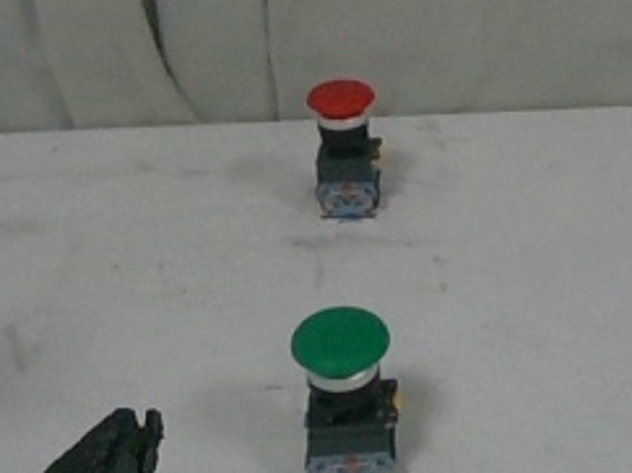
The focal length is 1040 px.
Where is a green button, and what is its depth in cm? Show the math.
Location: (339, 344)
Edges: (292, 343), (388, 343)
Span in pixels = 388 - 292 = 96 px
Real span ~ 3.7 cm
Distance = focal length * real span / span in pixels = 1040 * 3.7 / 96 = 40.1 cm
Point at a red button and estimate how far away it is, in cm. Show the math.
Location: (347, 97)
Edges: (308, 100), (373, 100)
Span in pixels = 373 - 308 = 65 px
Real span ~ 3.6 cm
Distance = focal length * real span / span in pixels = 1040 * 3.6 / 65 = 57.6 cm
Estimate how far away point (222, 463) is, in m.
0.45
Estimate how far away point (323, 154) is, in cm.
59.0
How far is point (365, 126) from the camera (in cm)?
58.1
